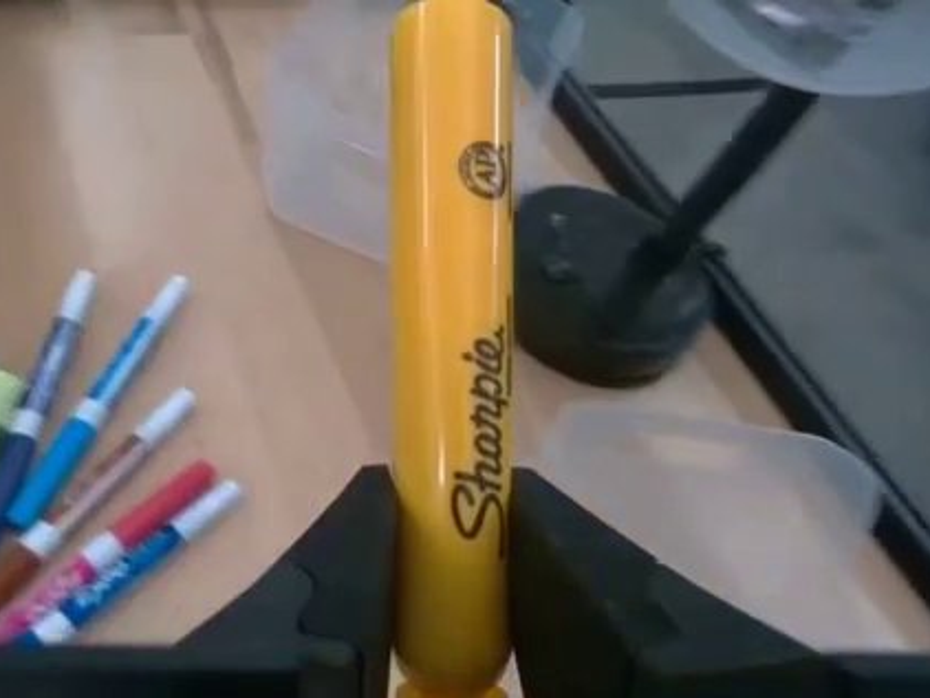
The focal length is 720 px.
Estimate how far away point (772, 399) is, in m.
0.418
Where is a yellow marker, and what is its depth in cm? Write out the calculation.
Position in the image: (450, 331)
Opposite edges: (393, 396), (510, 396)
Size in pixels = 510 - 393 = 117 px
Real size ≈ 1.6 cm
Depth = focal length · real size / size in pixels = 720 · 1.6 / 117 = 9.8 cm
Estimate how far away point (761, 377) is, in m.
0.421
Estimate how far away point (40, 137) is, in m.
0.381
